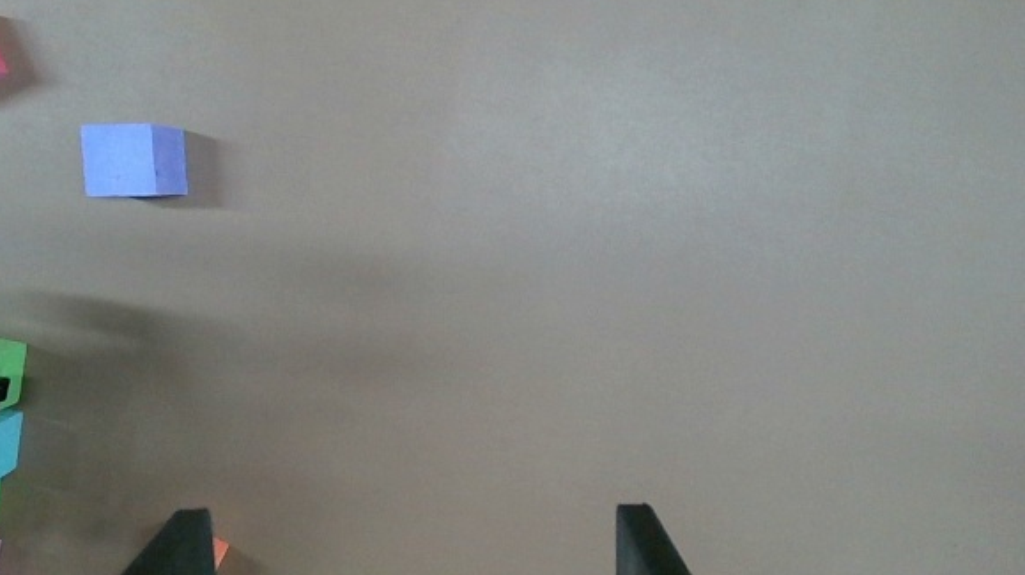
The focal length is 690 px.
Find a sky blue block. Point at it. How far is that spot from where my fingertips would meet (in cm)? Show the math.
Where the fingertips would meet: at (417, 515), depth ≈ 16.4 cm
Sky blue block: at (133, 158), depth ≈ 56.6 cm
Forward = object depth - fingertip depth = 56.6 - 16.4 = 40.2 cm
Right of the fingertips ≈ -26.2 cm
Down from the fingertips ≈ -14.9 cm
Total distance = sqrt(forward^2 + right^2 + down^2) = sqrt(40.2^2 + (-26.2)^2 + (-14.9)^2) = 50.2 cm
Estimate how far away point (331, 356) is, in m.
0.64
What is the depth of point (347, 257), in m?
0.63
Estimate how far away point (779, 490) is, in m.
0.63
